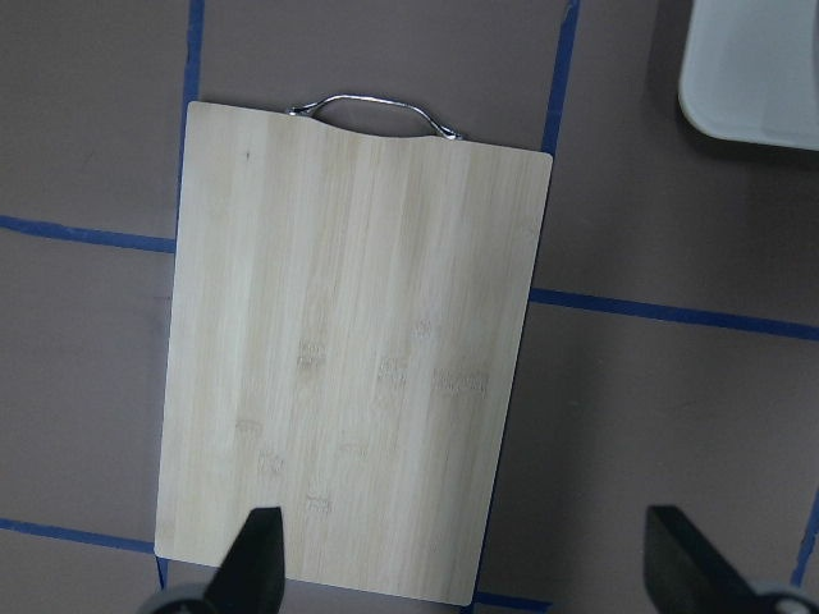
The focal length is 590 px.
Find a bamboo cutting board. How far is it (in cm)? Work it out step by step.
Position in the image: (344, 358)
Endpoints: (303, 580), (370, 136)
Apparent span = √((370 − 303)² + (580 − 136)²) = 449 px
Physical span ≈ 32.5 cm
Depth = focal length × physical span / apparent span = 590 × 32.5 / 449 = 42.7 cm
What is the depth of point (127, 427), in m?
0.437
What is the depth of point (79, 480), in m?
0.447
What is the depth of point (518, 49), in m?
0.378
